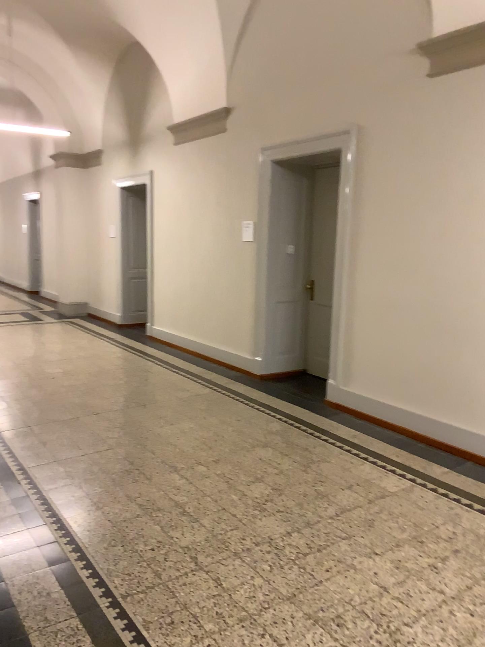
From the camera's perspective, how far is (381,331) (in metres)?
4.56

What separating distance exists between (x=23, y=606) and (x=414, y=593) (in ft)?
5.56

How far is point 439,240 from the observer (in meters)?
4.03

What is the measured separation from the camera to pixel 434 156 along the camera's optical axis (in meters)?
4.03

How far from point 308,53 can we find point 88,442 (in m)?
3.95

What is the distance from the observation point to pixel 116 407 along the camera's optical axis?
4.89 m

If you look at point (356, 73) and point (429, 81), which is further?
point (356, 73)

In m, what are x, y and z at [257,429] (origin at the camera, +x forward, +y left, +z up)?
(4.39, -0.13, -0.93)

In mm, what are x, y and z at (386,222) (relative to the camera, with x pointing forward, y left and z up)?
(4461, -1208, 783)

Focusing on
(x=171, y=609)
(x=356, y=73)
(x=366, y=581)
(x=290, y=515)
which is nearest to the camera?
(x=171, y=609)

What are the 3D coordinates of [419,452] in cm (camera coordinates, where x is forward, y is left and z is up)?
(399, -133, -101)

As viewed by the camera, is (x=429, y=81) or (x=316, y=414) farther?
(x=316, y=414)

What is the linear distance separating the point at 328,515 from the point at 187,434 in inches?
59.7

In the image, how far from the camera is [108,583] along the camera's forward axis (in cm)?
241

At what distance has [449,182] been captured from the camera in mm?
3926

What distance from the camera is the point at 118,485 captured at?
11.0ft

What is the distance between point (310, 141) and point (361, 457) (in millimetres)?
2852

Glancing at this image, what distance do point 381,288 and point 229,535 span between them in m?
2.55

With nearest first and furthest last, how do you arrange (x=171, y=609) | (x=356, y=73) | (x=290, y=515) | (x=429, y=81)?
(x=171, y=609), (x=290, y=515), (x=429, y=81), (x=356, y=73)

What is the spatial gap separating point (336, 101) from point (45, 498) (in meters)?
3.95

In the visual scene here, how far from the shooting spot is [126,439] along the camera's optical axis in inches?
162

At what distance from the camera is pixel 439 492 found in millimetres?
3352

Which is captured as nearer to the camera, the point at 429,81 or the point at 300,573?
the point at 300,573
